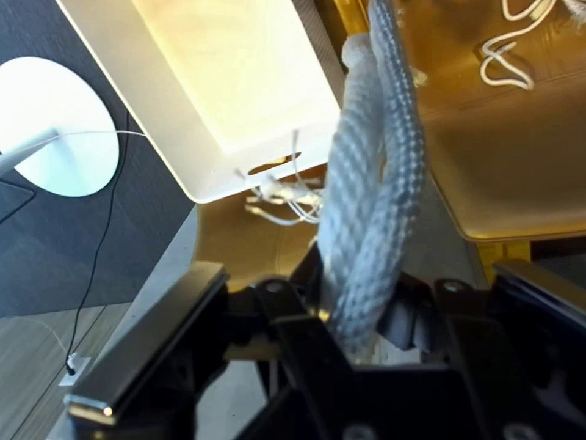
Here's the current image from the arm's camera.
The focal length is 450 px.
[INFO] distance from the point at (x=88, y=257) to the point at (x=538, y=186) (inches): 75.1
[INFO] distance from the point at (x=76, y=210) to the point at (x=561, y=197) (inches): 71.4
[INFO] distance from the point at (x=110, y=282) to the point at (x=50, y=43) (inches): 42.4
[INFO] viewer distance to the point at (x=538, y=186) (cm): 58.9
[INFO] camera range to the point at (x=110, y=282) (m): 2.069
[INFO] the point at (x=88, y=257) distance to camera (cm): 201.0
